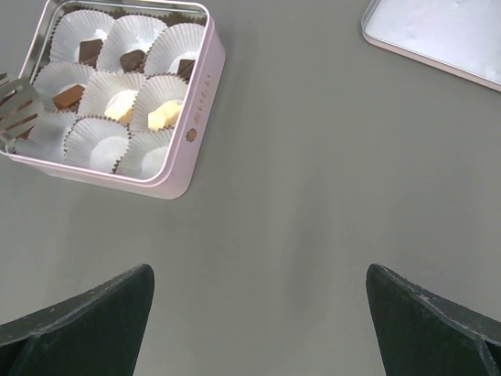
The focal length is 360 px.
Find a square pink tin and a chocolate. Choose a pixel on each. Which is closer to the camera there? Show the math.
Square pink tin: at (171, 182), depth ≈ 32.4 cm
Chocolate: at (131, 61), depth ≈ 37.6 cm
Compare the depths: 32.4 < 37.6
Closer: square pink tin
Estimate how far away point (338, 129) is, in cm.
34.4
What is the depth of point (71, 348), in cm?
8.6
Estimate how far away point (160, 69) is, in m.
0.365
